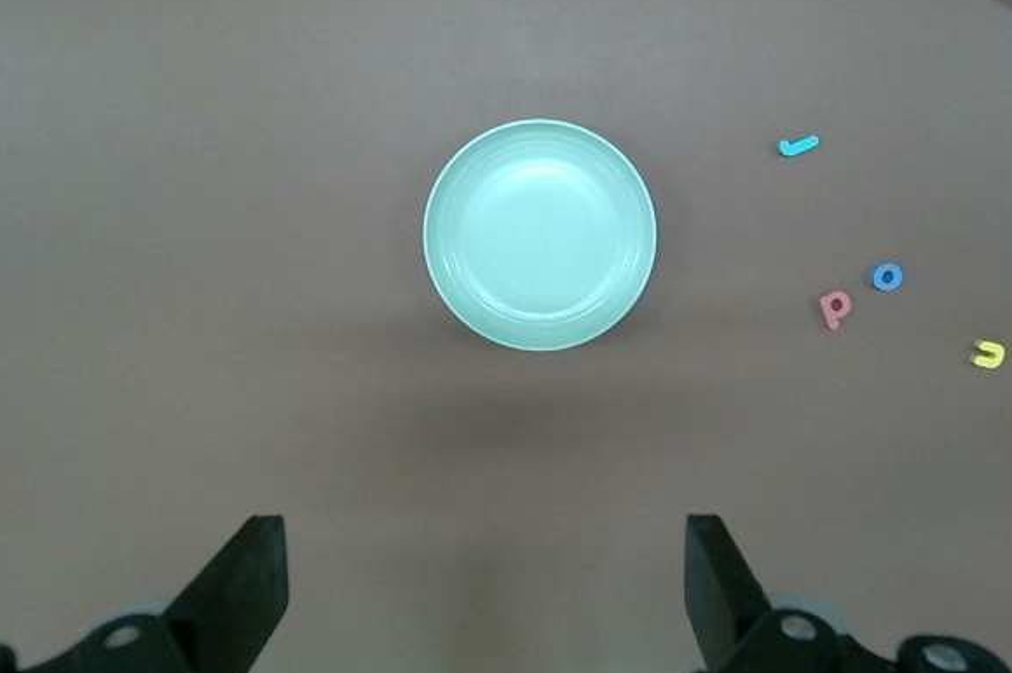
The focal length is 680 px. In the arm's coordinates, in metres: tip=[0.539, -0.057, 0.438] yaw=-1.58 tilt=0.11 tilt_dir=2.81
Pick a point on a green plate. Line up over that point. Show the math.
Green plate: at (540, 236)
Where the gripper would land: (535, 250)
Offset right in the image ≈ 0.003 m
Offset up in the image ≈ 0.013 m
Image right, in the arm's axes = (cos(yaw), sin(yaw)) = (cos(-1.58), sin(-1.58)) = (-0.009, -1.000)
Image up, in the arm's axes = (-sin(yaw), cos(yaw)) = (1.000, -0.009)
Move = offset right * image right + offset up * image up = 0.003 * (-0.009, -1.000) + 0.013 * (1.000, -0.009) = (0.013, -0.003) m
Goal = tip + move = (0.539, -0.057) + (0.013, -0.003) = (0.552, -0.060) m
Distance to move = sqrt(0.013^2 + (-0.003)^2) = 0.013 m
Already lined up (within 0.02 m)? 0.013 < 0.02, so yes
